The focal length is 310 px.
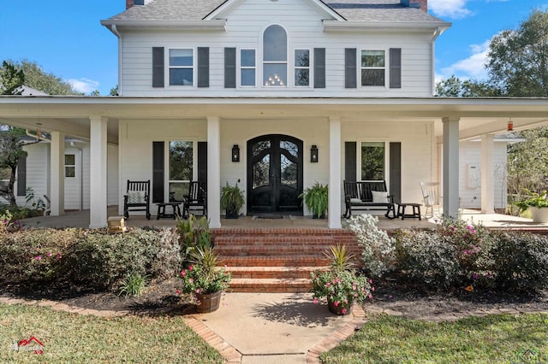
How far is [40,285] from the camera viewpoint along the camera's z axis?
5.05m

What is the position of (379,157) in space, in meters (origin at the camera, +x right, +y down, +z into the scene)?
(3.34, -0.77, 9.73)

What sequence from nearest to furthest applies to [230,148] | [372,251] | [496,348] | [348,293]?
[496,348] < [348,293] < [372,251] < [230,148]

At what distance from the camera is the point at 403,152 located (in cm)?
965

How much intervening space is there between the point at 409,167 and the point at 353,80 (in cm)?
324

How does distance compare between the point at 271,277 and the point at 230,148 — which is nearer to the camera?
the point at 271,277

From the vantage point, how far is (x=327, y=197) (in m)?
8.63

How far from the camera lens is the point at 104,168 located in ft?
23.5

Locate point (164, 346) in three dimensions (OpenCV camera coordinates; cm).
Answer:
(-116, 174, 326)

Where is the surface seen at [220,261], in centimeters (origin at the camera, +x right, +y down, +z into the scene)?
(-92, 137, 529)

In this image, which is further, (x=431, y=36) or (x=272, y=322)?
(x=431, y=36)

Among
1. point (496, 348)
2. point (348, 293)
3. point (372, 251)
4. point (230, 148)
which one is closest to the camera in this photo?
point (496, 348)

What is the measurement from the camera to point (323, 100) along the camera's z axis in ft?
20.7

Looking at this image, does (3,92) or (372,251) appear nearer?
(372,251)

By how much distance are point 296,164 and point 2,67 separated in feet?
40.0

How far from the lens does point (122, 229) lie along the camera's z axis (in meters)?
5.49

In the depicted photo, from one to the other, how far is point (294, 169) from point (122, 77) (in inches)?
235

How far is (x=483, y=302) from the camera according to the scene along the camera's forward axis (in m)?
4.39

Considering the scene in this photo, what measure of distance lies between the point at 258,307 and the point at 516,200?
1212cm

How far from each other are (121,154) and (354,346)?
8607mm

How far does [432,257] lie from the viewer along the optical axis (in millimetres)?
4664

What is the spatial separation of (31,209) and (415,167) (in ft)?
42.9

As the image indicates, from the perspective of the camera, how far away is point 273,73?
31.1 feet
